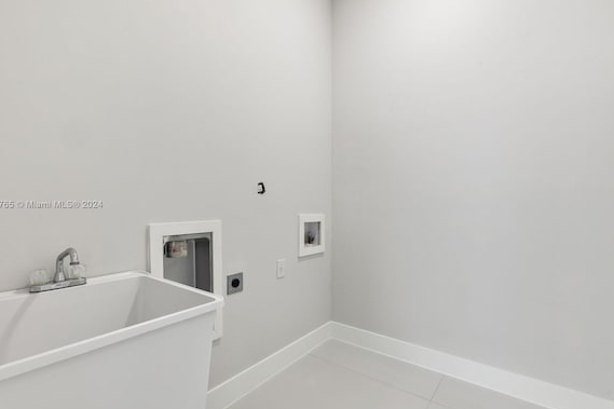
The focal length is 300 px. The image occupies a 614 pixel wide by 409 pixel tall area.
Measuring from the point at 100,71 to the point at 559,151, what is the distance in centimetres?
204

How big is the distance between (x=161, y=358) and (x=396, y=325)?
63.8 inches

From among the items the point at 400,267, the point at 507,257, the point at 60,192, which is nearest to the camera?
the point at 60,192

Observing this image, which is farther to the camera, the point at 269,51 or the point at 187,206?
the point at 269,51

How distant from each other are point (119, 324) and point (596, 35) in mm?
2363

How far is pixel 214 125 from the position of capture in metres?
1.46

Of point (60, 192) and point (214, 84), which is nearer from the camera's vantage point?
point (60, 192)

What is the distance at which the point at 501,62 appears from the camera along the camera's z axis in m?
1.61

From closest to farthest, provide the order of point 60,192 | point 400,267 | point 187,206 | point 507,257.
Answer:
1. point 60,192
2. point 187,206
3. point 507,257
4. point 400,267

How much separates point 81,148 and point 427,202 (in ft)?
5.76

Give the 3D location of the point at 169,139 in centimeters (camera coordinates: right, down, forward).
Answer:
(-59, -28, 129)

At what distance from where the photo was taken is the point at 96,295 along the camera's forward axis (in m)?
1.00

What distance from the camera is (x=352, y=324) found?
7.25 ft

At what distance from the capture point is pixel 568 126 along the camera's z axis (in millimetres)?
1446

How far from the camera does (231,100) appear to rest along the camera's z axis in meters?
1.54

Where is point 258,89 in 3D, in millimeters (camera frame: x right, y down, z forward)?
(-273, -650, 1685)

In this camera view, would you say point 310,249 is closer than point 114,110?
No

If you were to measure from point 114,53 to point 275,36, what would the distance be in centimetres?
96

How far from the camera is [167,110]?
128cm

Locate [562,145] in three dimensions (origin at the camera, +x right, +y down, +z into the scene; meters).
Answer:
(1.26, -0.29, 1.46)

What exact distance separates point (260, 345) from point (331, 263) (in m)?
0.84

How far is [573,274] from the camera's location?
56.7 inches

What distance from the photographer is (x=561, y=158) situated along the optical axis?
4.81 ft
